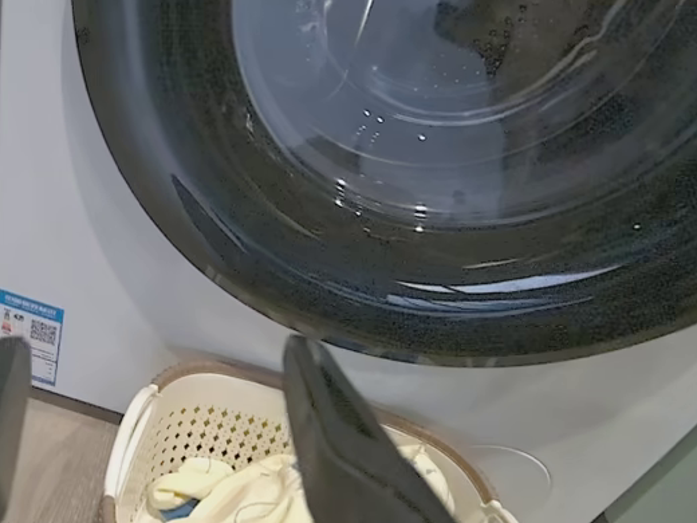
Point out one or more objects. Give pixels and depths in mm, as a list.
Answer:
- door (510, 59): 461 mm

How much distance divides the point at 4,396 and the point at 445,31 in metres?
0.420

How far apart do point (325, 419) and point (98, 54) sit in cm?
38.0

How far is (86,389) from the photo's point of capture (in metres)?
0.630

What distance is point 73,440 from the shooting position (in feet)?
2.071

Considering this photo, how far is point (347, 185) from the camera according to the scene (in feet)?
1.672

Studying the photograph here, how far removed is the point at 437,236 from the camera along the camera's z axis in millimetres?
506

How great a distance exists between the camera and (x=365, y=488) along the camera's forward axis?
76mm

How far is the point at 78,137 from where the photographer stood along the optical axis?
0.465 meters

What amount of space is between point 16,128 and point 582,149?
15.98 inches

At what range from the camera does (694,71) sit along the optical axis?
451 millimetres

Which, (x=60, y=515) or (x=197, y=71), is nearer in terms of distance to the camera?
(x=197, y=71)

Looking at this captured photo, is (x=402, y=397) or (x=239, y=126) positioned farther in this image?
(x=402, y=397)

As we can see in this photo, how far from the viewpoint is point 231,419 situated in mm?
607

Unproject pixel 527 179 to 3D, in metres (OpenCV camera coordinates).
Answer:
(0.119, -0.057, 0.506)

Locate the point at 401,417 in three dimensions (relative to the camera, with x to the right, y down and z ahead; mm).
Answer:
(43, 139, 614)
